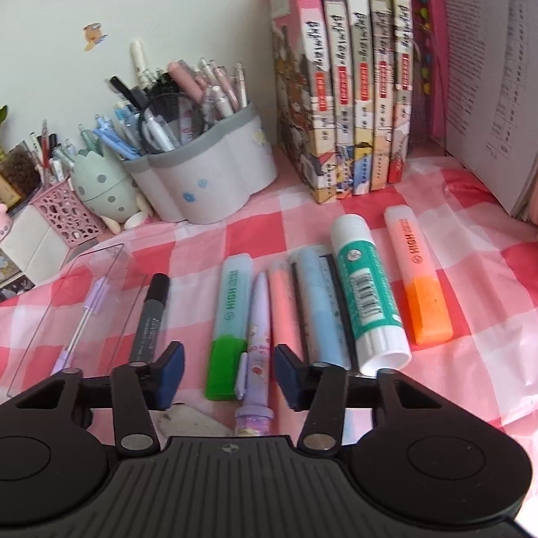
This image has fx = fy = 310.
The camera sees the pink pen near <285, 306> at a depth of 20 centimetres.
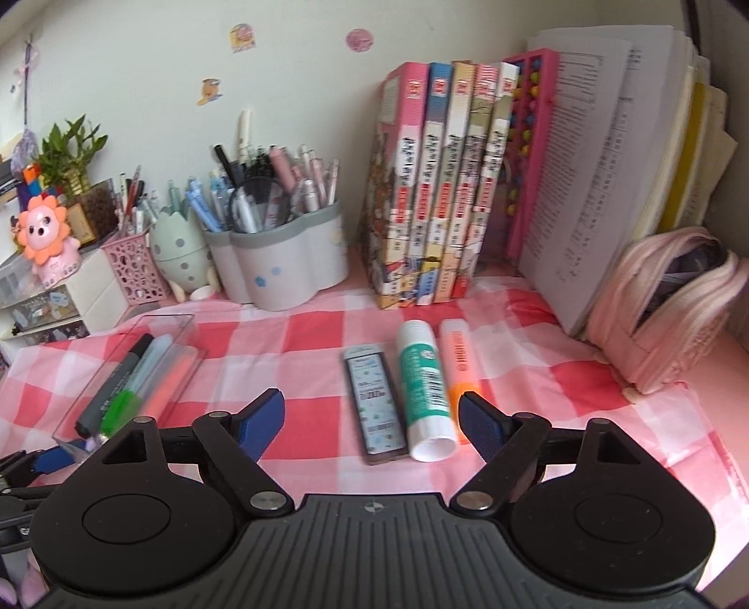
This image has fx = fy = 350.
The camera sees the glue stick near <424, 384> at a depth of 22 centimetres.
